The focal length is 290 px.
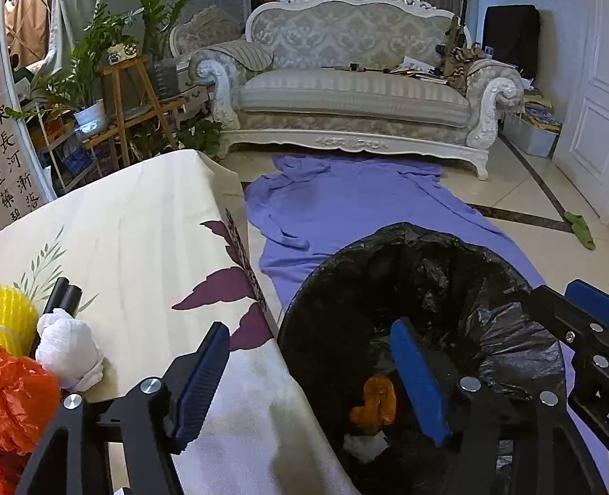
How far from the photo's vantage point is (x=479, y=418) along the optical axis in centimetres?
5.5

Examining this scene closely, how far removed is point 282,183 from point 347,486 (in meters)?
1.408

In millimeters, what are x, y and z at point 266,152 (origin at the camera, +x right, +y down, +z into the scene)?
(-231, -579, 1720)

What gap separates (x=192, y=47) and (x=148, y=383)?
3317 mm

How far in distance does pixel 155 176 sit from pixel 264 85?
1.341m

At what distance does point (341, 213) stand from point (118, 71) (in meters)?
1.172

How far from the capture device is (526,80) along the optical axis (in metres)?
1.819

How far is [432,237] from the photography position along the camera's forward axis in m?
0.294

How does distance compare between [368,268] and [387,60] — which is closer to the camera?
[368,268]

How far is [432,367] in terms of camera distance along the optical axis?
79 mm

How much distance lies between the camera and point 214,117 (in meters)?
1.545

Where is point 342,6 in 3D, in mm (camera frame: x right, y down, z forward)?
(256, -1699, 1540)

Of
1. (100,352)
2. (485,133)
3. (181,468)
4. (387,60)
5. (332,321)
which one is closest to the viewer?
(181,468)

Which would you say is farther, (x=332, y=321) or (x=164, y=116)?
(x=164, y=116)

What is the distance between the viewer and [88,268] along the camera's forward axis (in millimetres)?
194

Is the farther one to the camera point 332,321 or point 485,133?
point 485,133

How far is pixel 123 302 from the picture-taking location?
169 mm

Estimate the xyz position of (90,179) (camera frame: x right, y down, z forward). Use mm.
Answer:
(-1157, -370, 1246)

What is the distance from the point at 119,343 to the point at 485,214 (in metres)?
1.484

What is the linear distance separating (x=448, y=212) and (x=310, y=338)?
3.903ft

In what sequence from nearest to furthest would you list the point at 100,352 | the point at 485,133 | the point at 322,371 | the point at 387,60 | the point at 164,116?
1. the point at 100,352
2. the point at 322,371
3. the point at 164,116
4. the point at 485,133
5. the point at 387,60

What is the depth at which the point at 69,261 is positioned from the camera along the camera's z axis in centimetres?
20.3

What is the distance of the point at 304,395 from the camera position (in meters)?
0.129
